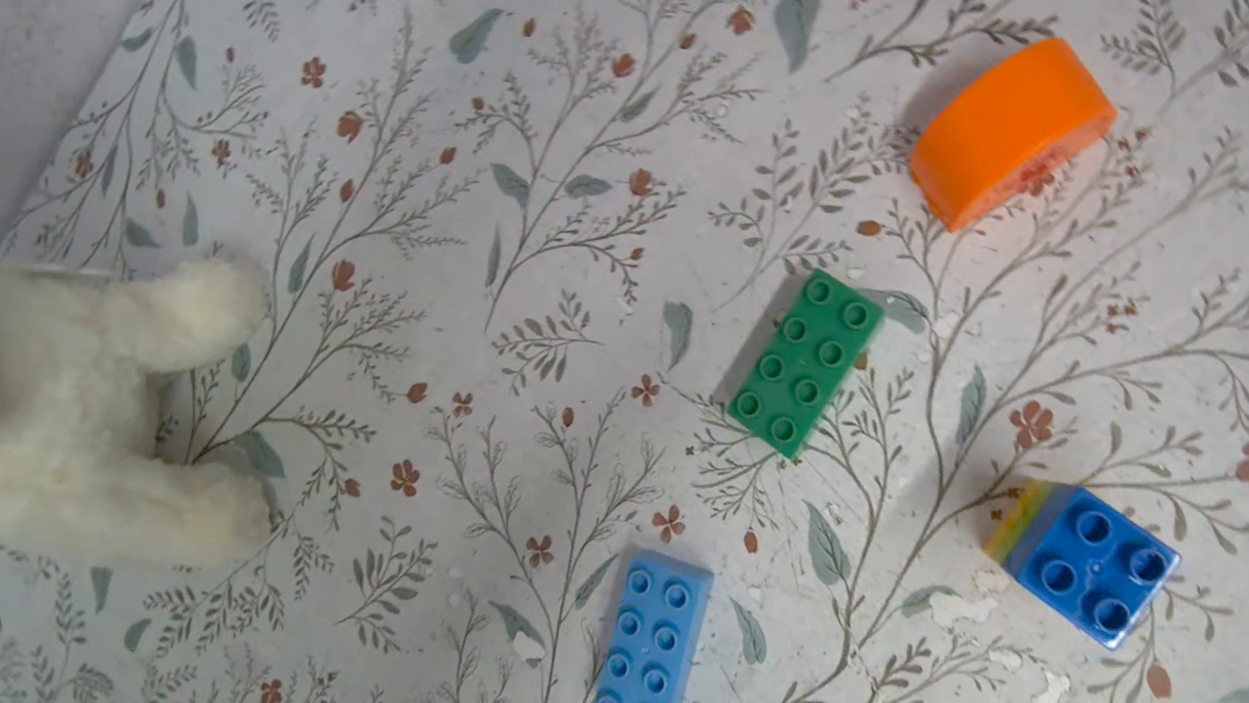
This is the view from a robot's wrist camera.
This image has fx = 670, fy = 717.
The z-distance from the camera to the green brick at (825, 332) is 25.5 cm.
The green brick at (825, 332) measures 3.1 cm across.
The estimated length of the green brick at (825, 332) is 6.3 cm.
